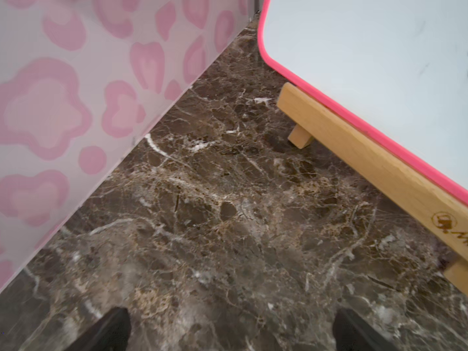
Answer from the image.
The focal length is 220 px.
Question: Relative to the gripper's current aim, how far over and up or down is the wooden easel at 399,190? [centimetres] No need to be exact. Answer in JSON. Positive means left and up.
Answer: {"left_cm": -10, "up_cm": 3}

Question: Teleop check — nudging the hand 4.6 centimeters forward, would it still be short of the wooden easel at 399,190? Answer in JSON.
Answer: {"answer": true}

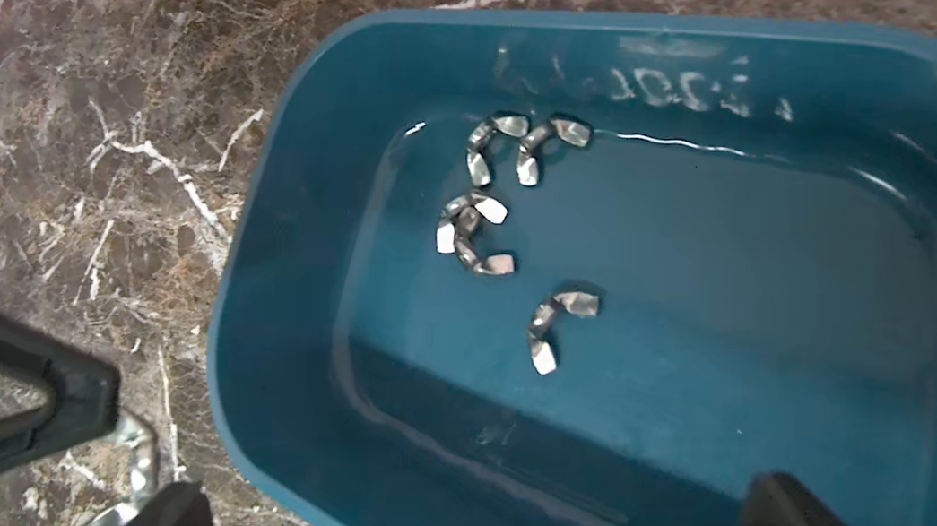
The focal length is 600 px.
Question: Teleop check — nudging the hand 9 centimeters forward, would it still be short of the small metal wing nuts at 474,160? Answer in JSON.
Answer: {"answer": true}

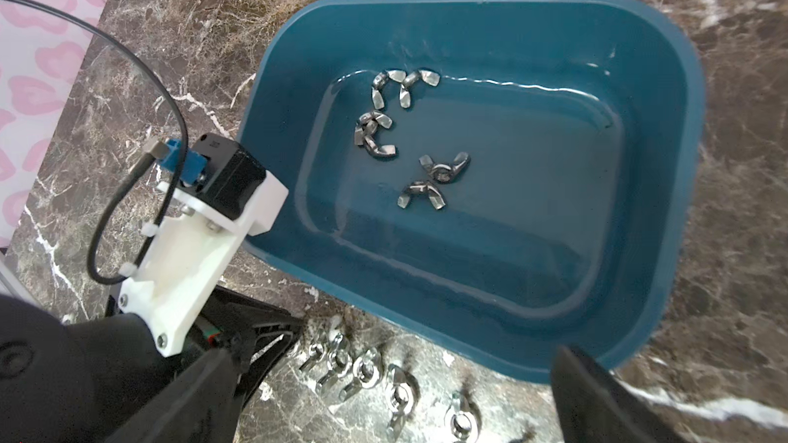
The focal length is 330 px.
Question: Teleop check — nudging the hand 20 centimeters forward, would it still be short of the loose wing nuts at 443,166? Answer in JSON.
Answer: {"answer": false}

